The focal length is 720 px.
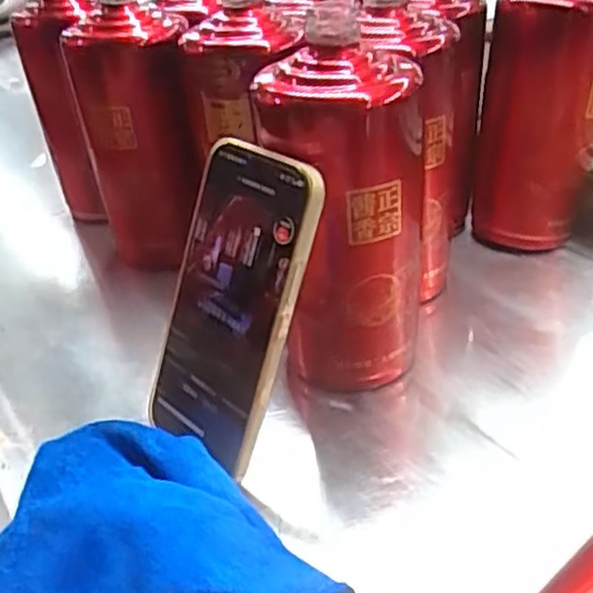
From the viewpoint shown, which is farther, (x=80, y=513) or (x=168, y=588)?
(x=80, y=513)

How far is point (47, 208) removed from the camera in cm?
150.8

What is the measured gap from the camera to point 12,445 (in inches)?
15.82

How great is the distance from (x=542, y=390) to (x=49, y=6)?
1.419ft

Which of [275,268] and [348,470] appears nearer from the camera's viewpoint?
[275,268]

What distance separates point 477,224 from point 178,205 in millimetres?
223

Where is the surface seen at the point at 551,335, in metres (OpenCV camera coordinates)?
(0.152, 0.023, 0.426)

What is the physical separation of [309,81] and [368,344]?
0.14 meters

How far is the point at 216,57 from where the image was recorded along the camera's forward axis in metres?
0.42

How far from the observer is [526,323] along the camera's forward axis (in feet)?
1.42

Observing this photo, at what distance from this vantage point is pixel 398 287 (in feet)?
1.22

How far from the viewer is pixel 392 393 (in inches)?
16.04

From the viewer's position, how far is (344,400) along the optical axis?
0.40m

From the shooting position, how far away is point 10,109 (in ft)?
4.13

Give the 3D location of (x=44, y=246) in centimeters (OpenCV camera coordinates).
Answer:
(-53.8, -10.8, 156.7)

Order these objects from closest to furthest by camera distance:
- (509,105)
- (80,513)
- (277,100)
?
(80,513) < (277,100) < (509,105)

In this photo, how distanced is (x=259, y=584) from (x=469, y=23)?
342 millimetres

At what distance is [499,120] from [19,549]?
1.352 feet

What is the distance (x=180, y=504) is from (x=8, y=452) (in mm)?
152

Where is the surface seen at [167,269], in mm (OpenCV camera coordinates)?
(-97, -20, 546)

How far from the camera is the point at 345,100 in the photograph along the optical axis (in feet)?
1.04

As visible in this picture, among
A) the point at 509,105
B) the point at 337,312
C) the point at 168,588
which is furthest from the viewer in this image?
the point at 509,105

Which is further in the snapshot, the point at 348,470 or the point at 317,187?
the point at 348,470
